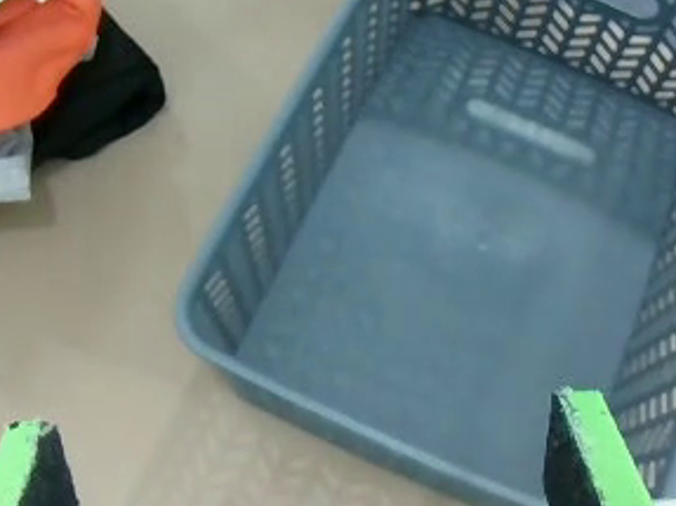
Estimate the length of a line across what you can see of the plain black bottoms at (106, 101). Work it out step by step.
Real size ≈ 8.2 cm
Endpoints: (70, 162), (141, 45)
Size in the image = √((141 − 70)² + (162 − 45)²) = 137 px
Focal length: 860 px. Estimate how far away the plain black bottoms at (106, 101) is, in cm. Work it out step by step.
Distance = focal length × real size / size in the image = 860 × 8.2 / 137 = 51.5 cm
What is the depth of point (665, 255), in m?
0.474
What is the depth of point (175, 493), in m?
0.432
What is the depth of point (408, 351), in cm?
46.5
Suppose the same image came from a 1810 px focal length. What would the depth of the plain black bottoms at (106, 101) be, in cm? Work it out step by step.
Distance = focal length × real size / size in the image = 1810 × 8.2 / 137 = 108.3 cm
